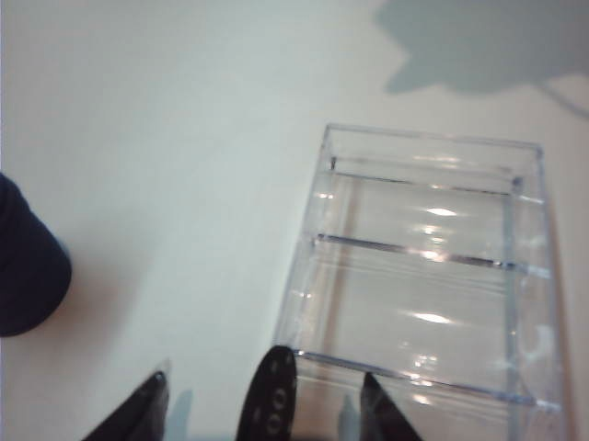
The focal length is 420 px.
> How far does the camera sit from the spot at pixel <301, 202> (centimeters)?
17.0 centimeters.
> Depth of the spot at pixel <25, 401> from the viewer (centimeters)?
The spot at pixel <25, 401> sits about 13.8 centimeters away.
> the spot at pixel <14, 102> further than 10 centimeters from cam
Yes
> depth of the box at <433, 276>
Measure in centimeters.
Estimated at 14.9 centimeters.
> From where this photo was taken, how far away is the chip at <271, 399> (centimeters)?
Close to 10.4 centimeters.
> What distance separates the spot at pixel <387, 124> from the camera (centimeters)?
The camera is 18.7 centimeters from the spot at pixel <387, 124>.
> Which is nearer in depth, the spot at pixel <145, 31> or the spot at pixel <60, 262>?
The nearer one is the spot at pixel <60, 262>.
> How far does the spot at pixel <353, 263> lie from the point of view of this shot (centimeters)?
Estimated at 15.4 centimeters.
